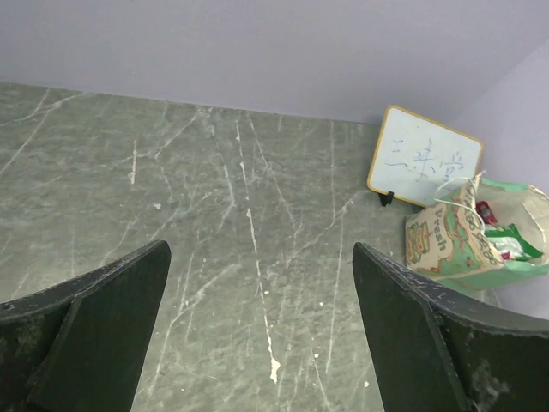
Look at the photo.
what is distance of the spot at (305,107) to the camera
34.0 in.

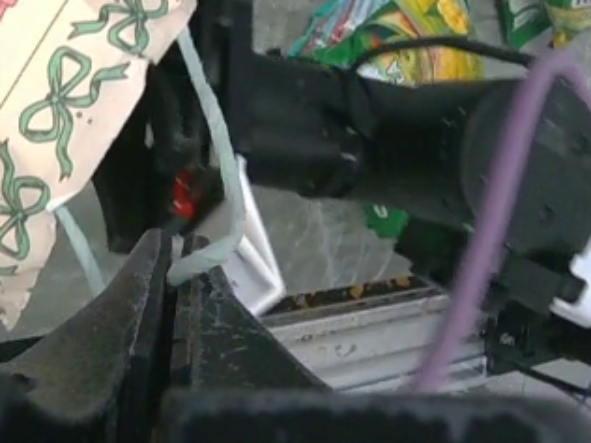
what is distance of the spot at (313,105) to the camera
11.6 in.

